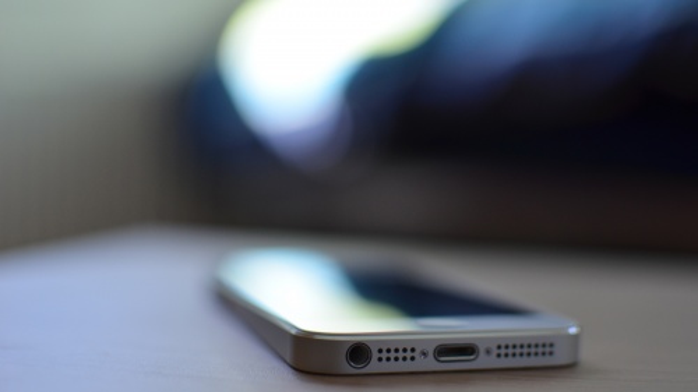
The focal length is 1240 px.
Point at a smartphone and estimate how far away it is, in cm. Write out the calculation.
Position in the image: (384, 315)
Endpoints: (217, 285), (577, 349)
Size in the image = √((577 − 217)² + (349 − 285)²) = 366 px
Actual size ≈ 8.3 cm
Distance from the camera = focal length × actual size ÷ size in the image = 1240 × 8.3 ÷ 366 = 28.1 cm
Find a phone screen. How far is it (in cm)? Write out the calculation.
Position in the image: (344, 293)
Endpoints: (221, 274), (522, 313)
Size in the image = √((522 − 221)² + (313 − 274)²) = 304 px
Actual size ≈ 8.0 cm
Distance from the camera = focal length × actual size ÷ size in the image = 1240 × 8.0 ÷ 304 = 32.6 cm
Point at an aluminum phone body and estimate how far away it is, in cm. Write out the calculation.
Position in the image: (418, 342)
Endpoints: (236, 311), (577, 348)
Size in the image = √((577 − 236)² + (348 − 311)²) = 343 px
Actual size ≈ 7.5 cm
Distance from the camera = focal length × actual size ÷ size in the image = 1240 × 7.5 ÷ 343 = 27.1 cm
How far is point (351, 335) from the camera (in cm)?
26.1
